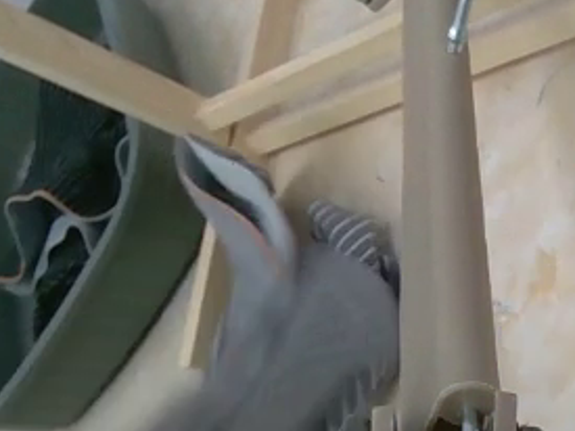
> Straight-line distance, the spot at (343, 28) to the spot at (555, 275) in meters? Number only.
0.239
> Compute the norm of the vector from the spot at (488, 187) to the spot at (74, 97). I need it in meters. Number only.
0.444
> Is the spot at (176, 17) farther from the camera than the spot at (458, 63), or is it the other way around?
spot at (176, 17)
